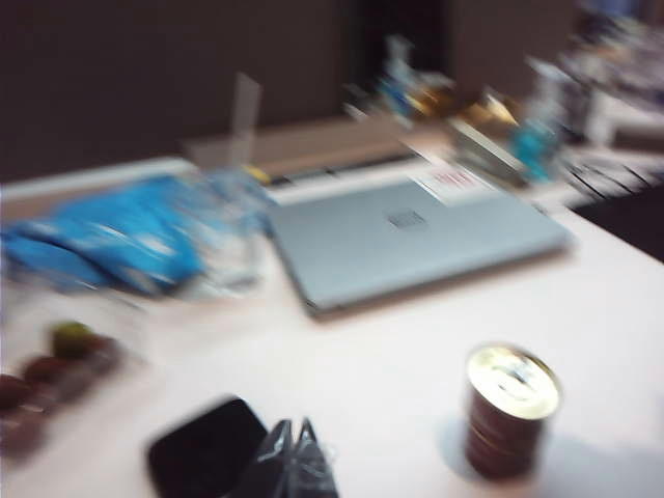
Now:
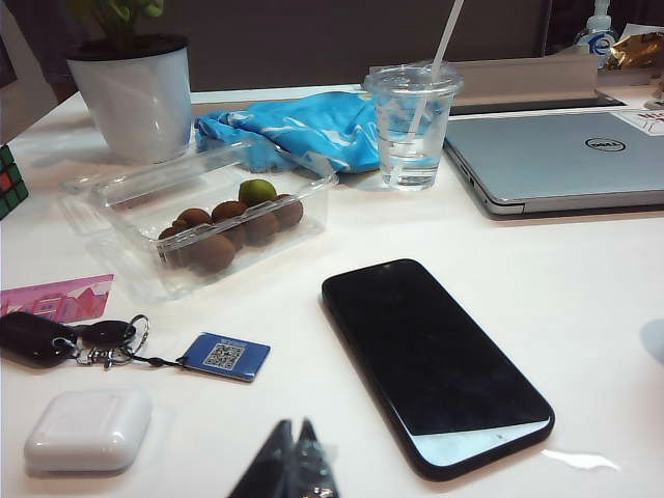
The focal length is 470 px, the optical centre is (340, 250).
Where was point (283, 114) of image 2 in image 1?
[92, 220]
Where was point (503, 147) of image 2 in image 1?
[321, 233]
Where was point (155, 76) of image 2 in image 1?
out of view
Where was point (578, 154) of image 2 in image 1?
[383, 235]
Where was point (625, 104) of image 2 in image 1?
[423, 158]
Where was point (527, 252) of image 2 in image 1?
[346, 355]
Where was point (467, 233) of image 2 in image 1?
[293, 342]
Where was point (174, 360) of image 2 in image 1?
out of view
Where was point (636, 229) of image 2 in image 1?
[434, 309]
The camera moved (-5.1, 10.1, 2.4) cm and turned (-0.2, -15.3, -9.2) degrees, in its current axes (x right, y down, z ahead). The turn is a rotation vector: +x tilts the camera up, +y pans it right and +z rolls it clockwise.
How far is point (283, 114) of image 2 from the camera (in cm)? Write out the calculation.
Same point in image 1: (92, 220)
Lens distortion: small
Without the rotation = (92, 220) rotated by (0.2, 15.3, 9.2) degrees = (242, 195)
Shift in y = 195 - 114 = 81 px
Pixels from centre = 195 - 250 = -55 px
Depth = (focal length · move down - pixels from centre · move ahead) / shift = (470 · 10.1 - (-55) · 2.4) / 81 = (4747 - (-132)) / 81 = 4879 / 81 = 60.2 cm
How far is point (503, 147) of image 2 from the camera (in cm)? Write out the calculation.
Same point in image 1: (321, 233)
Lens distortion: small
Without the rotation = (321, 233) rotated by (0.2, 15.3, 9.2) degrees = (451, 238)
Shift in y = 238 - 147 = 91 px
Pixels from centre = 238 - 250 = -12 px
Depth = (focal length · move down - pixels from centre · move ahead) / shift = (470 · 10.1 - (-12) · 2.4) / 91 = (4747 - (-28.8)) / 91 = 4775.8 / 91 = 52.5 cm
